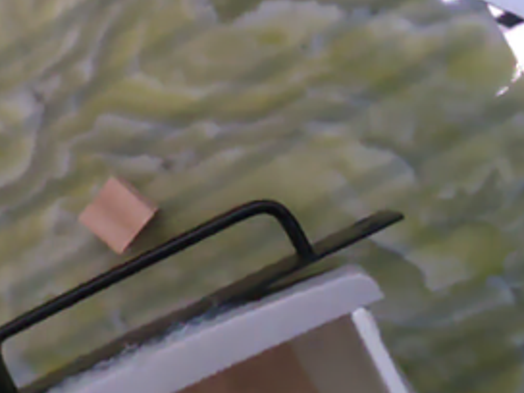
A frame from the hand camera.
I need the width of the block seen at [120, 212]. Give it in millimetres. 30 millimetres
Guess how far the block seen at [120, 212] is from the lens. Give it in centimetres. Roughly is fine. 46 centimetres
